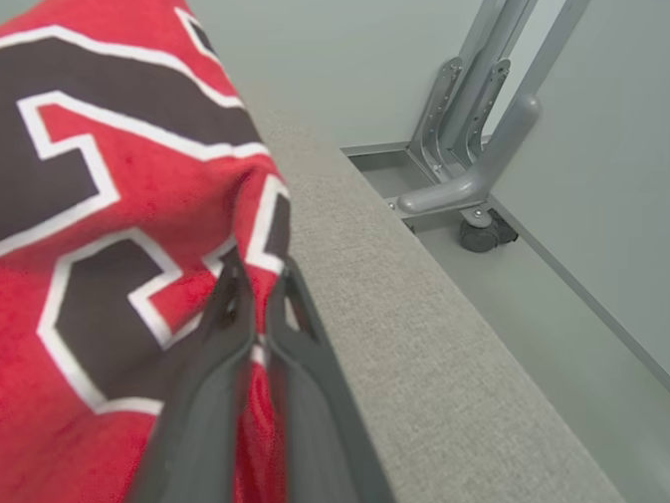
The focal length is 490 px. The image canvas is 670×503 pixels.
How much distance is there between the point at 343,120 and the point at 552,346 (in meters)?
0.459

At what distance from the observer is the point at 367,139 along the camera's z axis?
88.4 cm

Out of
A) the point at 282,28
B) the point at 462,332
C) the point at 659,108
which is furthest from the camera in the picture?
the point at 282,28

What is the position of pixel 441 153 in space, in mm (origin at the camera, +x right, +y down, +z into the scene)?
(189, -178, 909)

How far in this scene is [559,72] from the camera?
2.192 feet

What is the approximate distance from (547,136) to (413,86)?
0.235 meters

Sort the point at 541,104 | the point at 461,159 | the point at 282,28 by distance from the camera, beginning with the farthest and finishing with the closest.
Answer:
the point at 461,159 → the point at 541,104 → the point at 282,28

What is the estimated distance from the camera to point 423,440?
203mm

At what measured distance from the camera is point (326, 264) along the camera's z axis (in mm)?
250

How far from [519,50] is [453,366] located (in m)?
0.678

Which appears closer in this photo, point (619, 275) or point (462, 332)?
point (462, 332)

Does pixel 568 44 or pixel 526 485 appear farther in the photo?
pixel 568 44

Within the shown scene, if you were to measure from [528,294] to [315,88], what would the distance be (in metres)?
0.439

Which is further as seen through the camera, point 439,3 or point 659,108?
point 439,3

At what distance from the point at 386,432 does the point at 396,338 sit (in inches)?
1.86

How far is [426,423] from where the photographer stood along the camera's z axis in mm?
209

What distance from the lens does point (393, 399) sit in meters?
0.211

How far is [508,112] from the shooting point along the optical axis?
0.737 metres

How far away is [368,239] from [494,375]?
0.092m

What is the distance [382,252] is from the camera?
0.272 metres

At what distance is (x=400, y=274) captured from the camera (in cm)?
26.4

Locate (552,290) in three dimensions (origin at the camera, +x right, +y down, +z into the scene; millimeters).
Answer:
(315, 56, 763)

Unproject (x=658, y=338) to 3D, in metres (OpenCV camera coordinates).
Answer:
(0.390, 0.105, 0.642)
